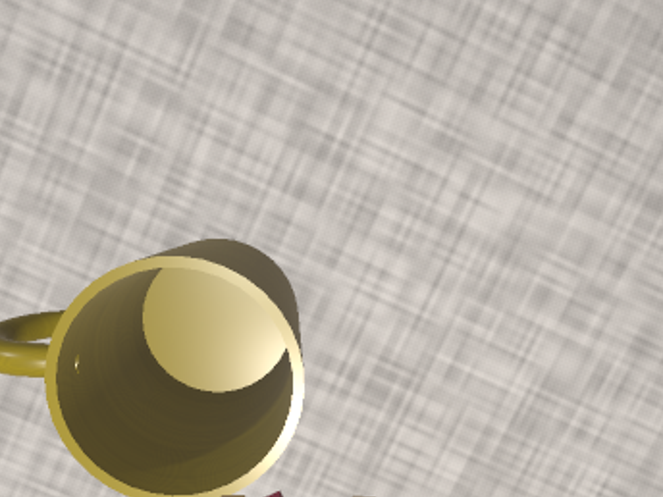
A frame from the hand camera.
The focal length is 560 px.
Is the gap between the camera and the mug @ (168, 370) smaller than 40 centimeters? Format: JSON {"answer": true}
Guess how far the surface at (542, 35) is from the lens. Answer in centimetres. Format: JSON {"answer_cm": 24}
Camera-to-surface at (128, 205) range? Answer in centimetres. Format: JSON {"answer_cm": 23}
